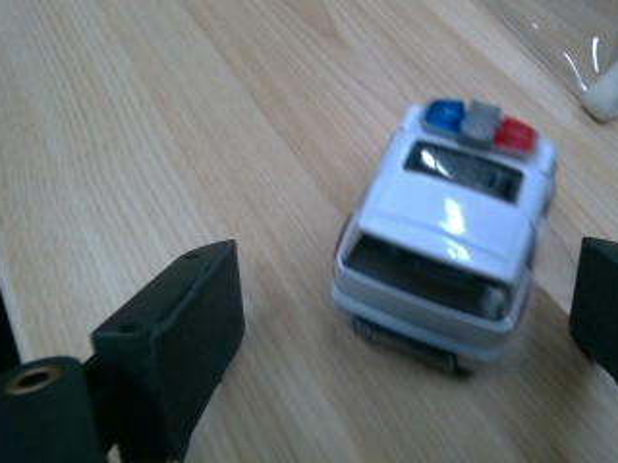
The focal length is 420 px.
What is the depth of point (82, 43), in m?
0.153
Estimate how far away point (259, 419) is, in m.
0.092
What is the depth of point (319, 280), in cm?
10.8
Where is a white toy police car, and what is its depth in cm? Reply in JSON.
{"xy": [443, 230], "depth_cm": 7.3}
